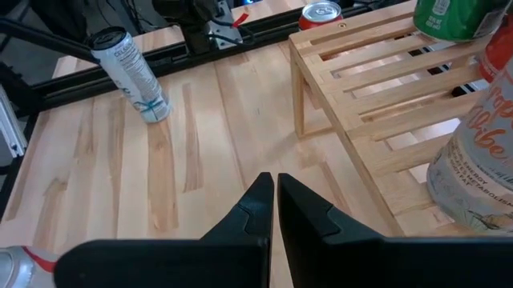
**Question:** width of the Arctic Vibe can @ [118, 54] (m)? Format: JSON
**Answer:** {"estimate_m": 0.055}

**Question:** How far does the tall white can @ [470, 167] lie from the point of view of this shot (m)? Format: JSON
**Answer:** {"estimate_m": 0.119}

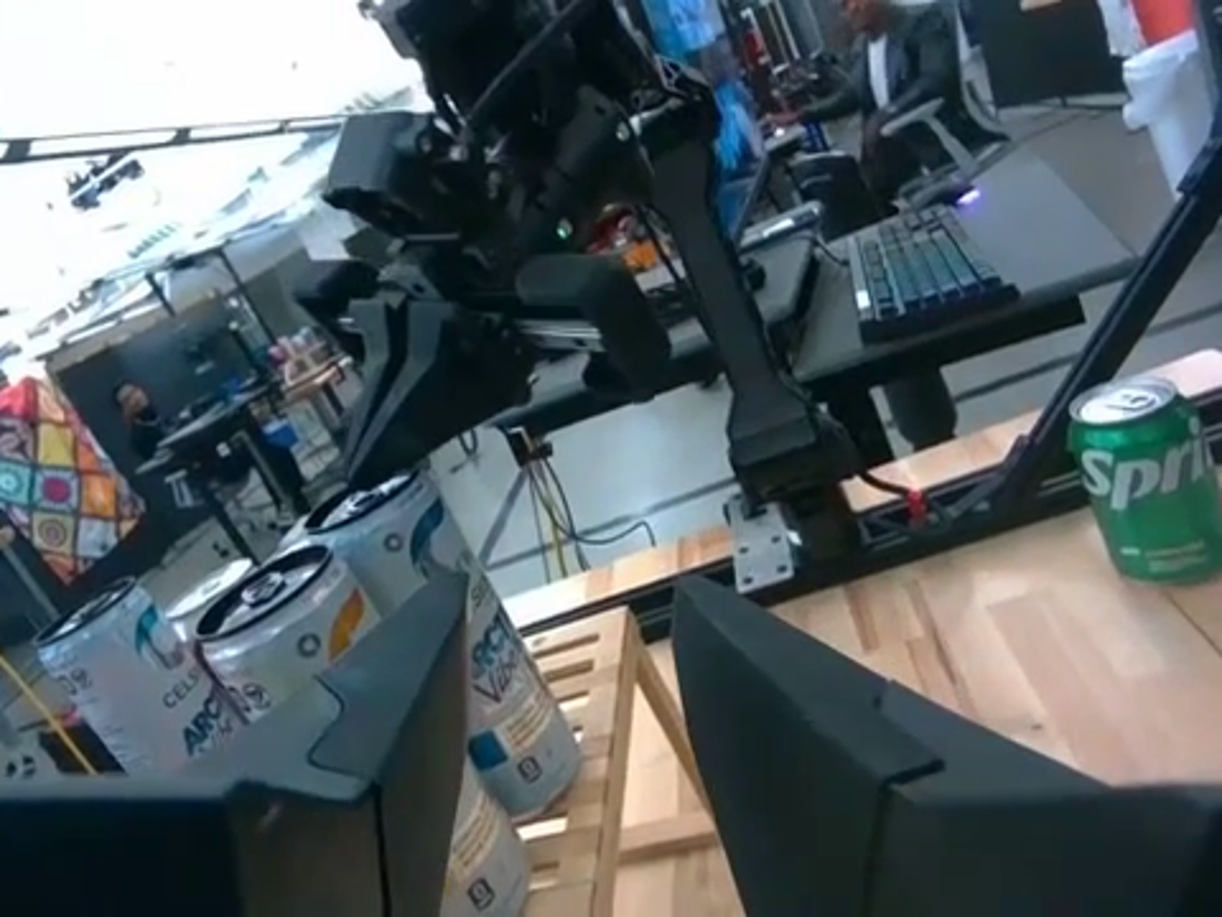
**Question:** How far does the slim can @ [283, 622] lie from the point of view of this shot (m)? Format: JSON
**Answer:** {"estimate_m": 0.266}

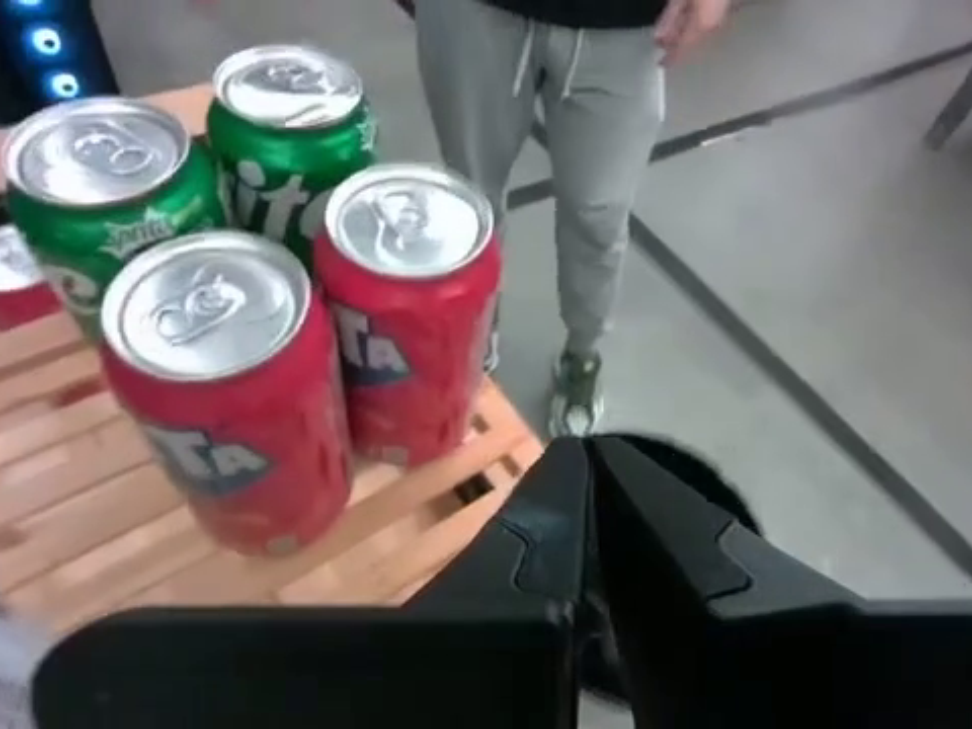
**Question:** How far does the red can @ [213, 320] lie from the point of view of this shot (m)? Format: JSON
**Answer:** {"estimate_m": 0.181}

